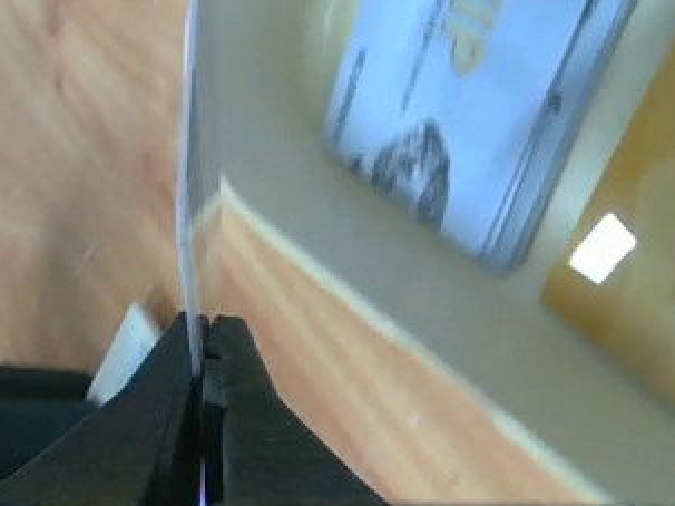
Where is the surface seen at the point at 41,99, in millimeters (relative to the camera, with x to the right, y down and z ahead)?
(-115, -59, 359)

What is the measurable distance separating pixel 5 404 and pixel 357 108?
0.180 meters

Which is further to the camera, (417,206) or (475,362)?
(417,206)

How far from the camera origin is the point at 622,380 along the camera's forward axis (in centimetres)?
19.9

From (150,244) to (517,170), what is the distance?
157 millimetres

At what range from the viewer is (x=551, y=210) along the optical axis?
0.204 metres

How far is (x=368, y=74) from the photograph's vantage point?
22.6 cm

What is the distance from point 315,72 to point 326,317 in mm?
71

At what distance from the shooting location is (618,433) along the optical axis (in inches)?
7.44

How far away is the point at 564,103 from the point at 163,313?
0.175m

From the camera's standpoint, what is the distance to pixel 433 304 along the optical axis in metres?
0.205

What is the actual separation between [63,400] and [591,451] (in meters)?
0.219

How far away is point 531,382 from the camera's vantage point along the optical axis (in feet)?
0.638

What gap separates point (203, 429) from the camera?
0.315 ft

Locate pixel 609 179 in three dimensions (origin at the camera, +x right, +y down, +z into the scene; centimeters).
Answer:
(5.3, -1.5, 19.3)

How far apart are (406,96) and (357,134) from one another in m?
0.017

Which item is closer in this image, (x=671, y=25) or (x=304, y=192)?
(x=671, y=25)

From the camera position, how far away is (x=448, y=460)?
0.812ft

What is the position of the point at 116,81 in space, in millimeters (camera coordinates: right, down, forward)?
(-76, -59, 319)

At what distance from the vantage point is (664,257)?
189 millimetres
